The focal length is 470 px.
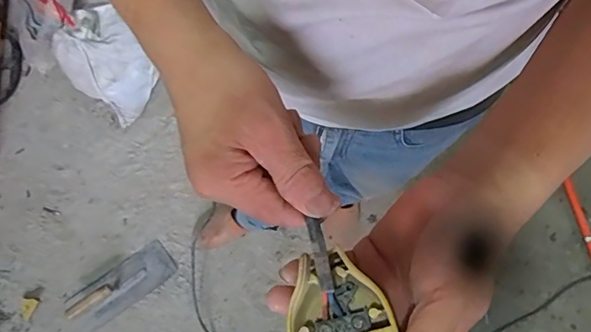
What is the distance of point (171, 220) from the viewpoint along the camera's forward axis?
4.079 ft

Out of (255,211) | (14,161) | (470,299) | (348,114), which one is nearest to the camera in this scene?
(470,299)

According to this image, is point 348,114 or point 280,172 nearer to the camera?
point 280,172

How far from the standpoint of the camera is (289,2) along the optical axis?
28.4 cm

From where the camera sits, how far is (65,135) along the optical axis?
132.8cm

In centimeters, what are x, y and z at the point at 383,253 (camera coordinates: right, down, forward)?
(5.6, 5.5, 29.1)

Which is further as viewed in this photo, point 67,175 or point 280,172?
point 67,175

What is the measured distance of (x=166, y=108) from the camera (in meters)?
1.36

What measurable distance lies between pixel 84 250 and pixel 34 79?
0.53m

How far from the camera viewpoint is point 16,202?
1.26 m

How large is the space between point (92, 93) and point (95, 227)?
354 mm

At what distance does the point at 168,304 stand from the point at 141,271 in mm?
111

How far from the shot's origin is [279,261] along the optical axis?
123.5 cm

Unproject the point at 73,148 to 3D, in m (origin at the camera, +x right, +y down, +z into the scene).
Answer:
(-0.611, -0.047, 1.315)

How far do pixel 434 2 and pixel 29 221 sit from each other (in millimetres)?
1285

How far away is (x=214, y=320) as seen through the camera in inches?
46.44

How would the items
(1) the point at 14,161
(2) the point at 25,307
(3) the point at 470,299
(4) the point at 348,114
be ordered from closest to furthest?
(3) the point at 470,299
(4) the point at 348,114
(2) the point at 25,307
(1) the point at 14,161

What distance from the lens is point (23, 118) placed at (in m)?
1.32

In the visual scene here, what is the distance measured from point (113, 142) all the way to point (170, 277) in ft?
1.34

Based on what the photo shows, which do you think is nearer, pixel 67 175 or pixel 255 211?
pixel 255 211

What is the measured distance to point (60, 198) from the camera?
4.169 ft

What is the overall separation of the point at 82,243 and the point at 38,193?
0.18 m

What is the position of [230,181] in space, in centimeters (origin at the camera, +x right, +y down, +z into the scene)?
(-3.4, 0.8, 24.7)
